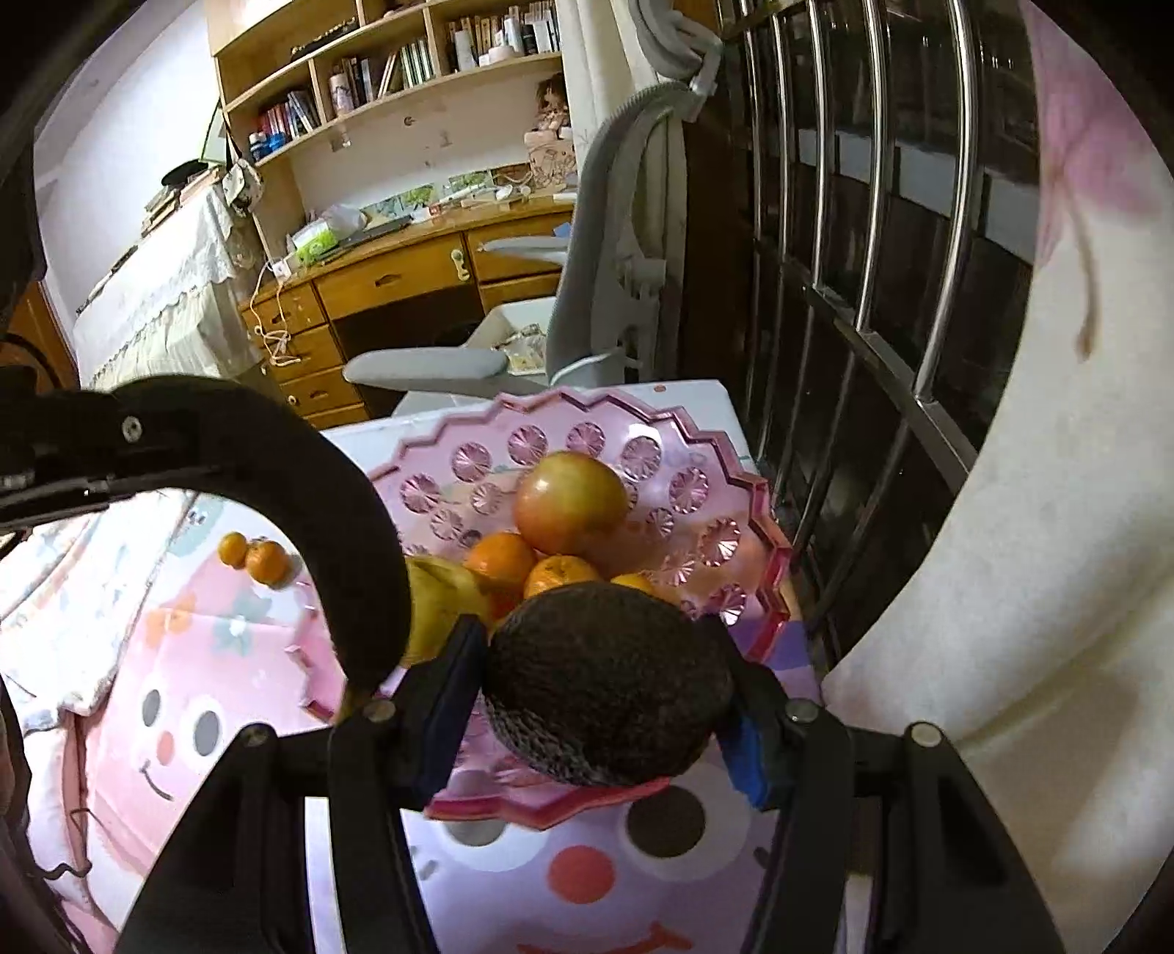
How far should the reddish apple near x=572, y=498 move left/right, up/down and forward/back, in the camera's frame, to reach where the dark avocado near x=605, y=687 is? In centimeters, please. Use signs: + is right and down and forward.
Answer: (1.2, 3.8, -16.1)
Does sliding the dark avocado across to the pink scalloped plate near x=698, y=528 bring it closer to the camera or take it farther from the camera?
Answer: farther
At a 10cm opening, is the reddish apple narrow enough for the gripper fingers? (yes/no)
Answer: yes
